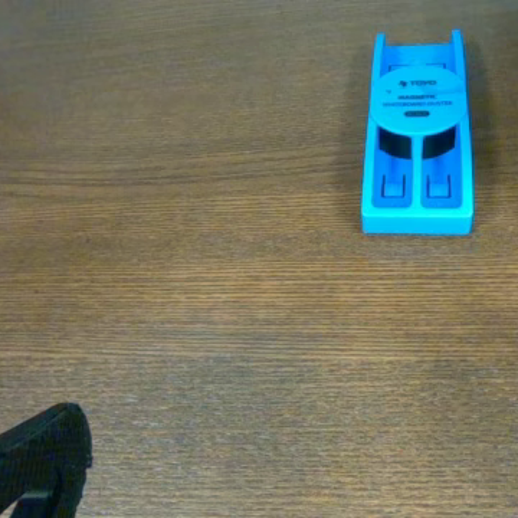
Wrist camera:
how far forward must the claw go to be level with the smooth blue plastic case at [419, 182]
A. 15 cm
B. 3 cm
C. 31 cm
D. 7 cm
A

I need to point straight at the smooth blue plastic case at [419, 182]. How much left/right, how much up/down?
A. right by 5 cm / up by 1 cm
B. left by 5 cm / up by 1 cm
A

